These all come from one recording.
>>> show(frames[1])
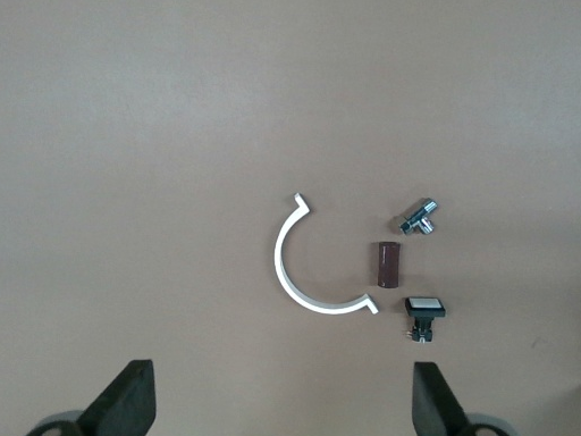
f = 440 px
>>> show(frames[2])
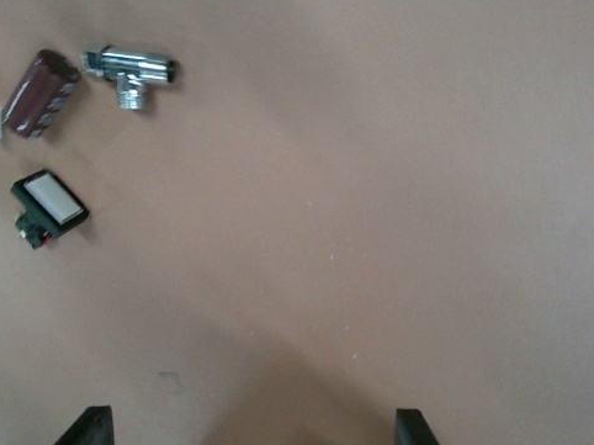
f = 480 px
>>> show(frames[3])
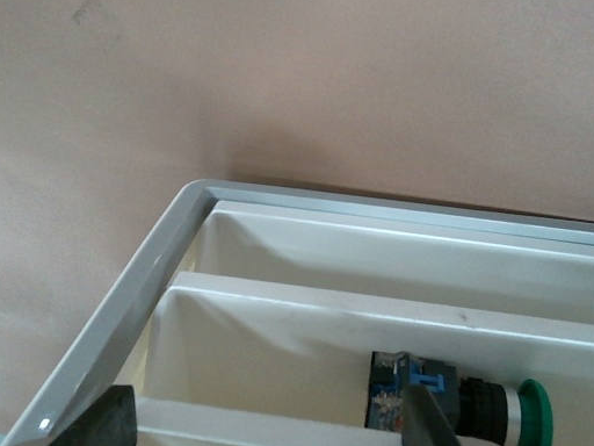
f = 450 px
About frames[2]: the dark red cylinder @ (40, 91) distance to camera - 33 centimetres
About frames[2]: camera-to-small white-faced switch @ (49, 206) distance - 36 centimetres
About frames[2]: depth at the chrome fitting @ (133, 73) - 31 centimetres
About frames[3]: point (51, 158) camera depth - 29 centimetres
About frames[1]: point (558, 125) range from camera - 58 centimetres
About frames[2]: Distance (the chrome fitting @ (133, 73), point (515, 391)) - 35 centimetres
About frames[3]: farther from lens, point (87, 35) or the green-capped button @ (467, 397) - point (87, 35)
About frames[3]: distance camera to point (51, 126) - 28 centimetres
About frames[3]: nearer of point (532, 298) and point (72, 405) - point (72, 405)
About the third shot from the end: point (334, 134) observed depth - 60 centimetres
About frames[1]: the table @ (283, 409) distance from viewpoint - 67 centimetres
